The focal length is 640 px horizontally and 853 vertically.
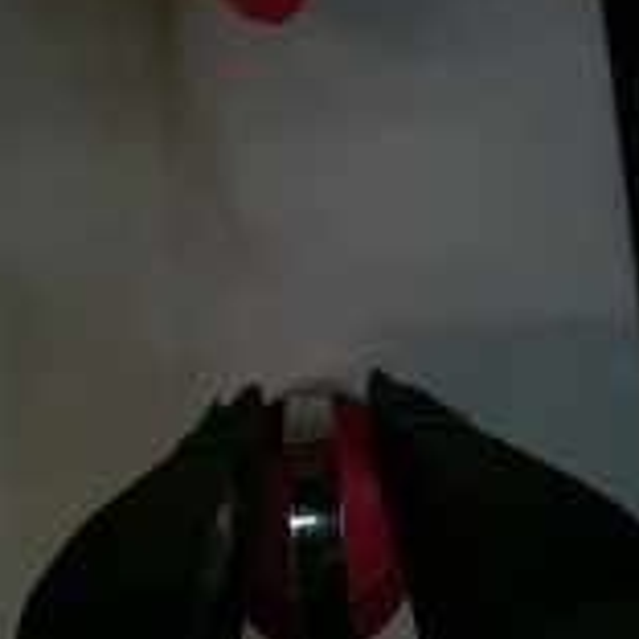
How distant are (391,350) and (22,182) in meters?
0.112

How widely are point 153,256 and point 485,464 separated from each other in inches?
4.44

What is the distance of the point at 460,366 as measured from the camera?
7.19 inches

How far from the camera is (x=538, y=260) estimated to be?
183mm

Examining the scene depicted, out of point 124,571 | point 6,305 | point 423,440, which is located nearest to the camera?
point 124,571

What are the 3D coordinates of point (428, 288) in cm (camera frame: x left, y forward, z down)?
(-3.0, 18.3, -0.6)

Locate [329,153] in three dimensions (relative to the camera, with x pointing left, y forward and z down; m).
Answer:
(-0.003, 0.182, -0.035)

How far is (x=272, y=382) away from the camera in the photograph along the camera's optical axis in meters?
0.181

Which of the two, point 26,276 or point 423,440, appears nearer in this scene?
point 423,440

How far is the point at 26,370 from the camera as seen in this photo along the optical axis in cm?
18.0

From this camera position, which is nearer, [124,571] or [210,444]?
[124,571]

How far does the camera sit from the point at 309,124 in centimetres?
18.2

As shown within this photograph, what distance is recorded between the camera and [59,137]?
7.10 inches

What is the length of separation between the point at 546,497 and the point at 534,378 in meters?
0.097

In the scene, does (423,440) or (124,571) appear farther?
(423,440)

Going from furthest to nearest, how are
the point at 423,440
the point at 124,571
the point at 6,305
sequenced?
the point at 6,305, the point at 423,440, the point at 124,571

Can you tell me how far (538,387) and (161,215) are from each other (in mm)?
112

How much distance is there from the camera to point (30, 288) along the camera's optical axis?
0.590 ft

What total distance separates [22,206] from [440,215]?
4.70 inches

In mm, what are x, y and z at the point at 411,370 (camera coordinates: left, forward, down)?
(-26, 182, 11)

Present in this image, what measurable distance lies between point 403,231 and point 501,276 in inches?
1.15

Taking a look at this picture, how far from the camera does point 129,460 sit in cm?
18.0

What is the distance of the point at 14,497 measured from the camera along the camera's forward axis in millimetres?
179
